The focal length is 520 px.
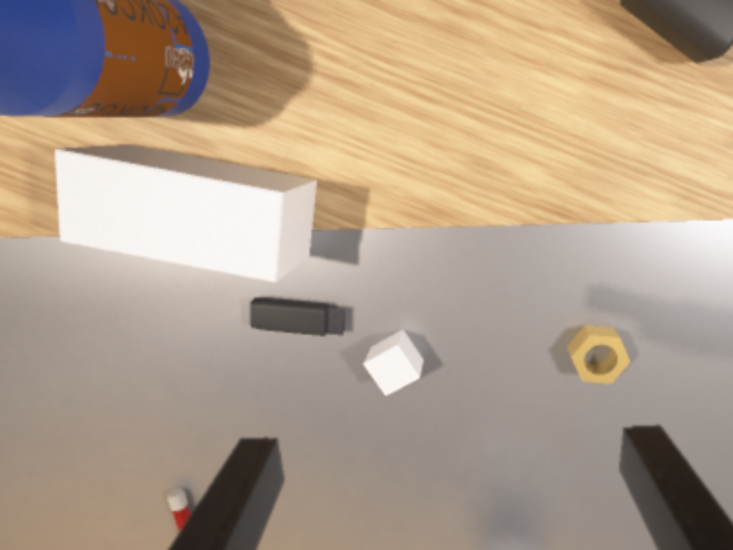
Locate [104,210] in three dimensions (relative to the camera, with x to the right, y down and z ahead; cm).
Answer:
(-10.5, -2.6, 23.7)

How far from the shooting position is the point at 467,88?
0.787 ft

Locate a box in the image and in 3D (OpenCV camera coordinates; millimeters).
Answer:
(184, 209), at (-71, -26, 230)

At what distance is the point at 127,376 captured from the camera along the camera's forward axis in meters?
0.320

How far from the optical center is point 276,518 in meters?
0.330

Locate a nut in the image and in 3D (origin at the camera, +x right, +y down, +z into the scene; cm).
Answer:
(605, 365), at (12.5, 4.7, 25.5)

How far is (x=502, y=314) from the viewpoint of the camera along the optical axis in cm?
26.5

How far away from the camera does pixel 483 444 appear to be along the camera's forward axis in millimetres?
288

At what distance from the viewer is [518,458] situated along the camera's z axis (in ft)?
0.939

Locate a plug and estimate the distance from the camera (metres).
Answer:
(296,317), 0.277 metres

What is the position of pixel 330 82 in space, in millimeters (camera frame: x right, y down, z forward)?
(-14, -88, 252)

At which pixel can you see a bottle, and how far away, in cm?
[6,20], 16.9 cm

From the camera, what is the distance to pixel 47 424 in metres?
0.340

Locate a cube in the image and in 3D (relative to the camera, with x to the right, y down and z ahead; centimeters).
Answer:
(394, 362), at (1.6, 4.4, 26.2)

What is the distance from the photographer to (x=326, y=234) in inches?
10.71
